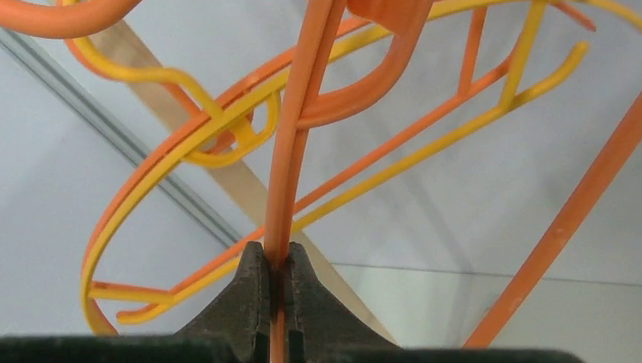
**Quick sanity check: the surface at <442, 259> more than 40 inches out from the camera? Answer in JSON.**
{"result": false}

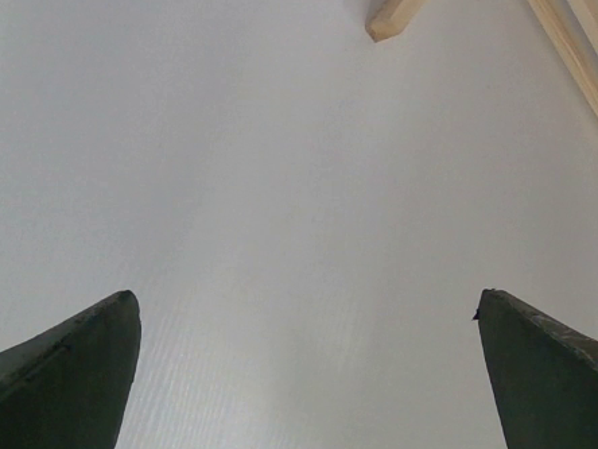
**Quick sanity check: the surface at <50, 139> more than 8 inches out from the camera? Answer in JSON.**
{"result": true}

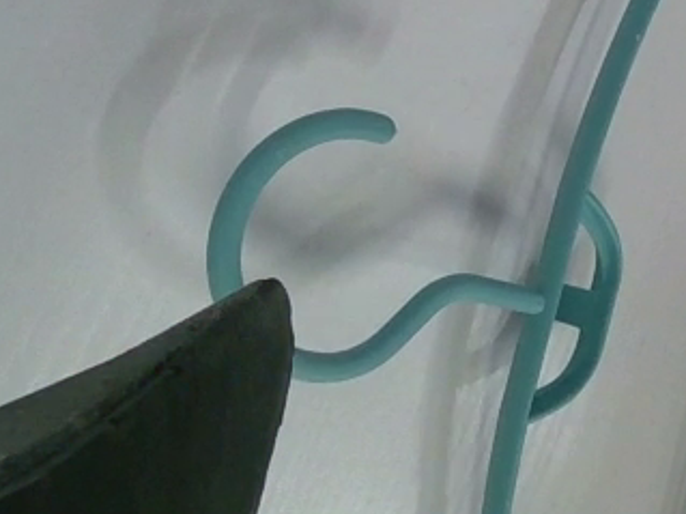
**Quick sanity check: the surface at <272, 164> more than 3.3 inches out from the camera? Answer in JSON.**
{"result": true}

